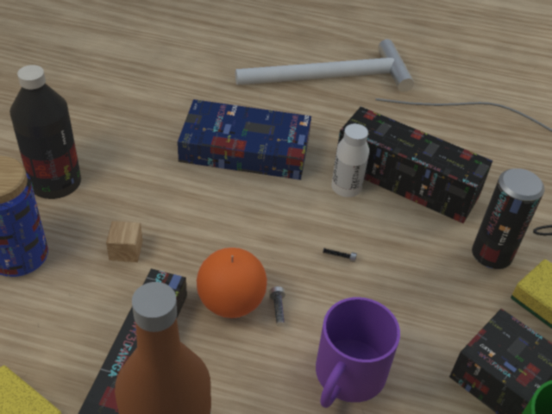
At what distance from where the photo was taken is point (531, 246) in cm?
96.0

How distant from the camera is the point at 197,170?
1.023 m

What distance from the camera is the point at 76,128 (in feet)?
3.506

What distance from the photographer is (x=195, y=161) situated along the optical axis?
1026 mm

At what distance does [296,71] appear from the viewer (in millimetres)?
1159

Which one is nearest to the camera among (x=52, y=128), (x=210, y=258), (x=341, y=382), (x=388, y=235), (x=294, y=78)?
(x=341, y=382)

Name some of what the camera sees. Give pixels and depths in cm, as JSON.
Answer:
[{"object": "mug", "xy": [356, 339], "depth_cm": 83.8}, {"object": "bolt", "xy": [278, 297], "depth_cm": 86.2}]

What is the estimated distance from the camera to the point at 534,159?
42.47 inches

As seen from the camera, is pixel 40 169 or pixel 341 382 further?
pixel 40 169

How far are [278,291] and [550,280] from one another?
33.1cm

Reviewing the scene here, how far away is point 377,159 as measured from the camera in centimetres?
99.1

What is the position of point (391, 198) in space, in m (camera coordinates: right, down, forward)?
(0.159, -0.011, 1.006)

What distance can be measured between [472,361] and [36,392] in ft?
1.491

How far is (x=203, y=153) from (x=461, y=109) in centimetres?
42.5

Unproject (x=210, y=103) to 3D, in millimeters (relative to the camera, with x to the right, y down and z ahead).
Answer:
(-95, -151, 1064)

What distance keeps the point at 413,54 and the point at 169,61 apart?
41.3 centimetres

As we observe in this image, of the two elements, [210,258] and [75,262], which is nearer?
[210,258]

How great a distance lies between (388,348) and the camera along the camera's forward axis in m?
0.797
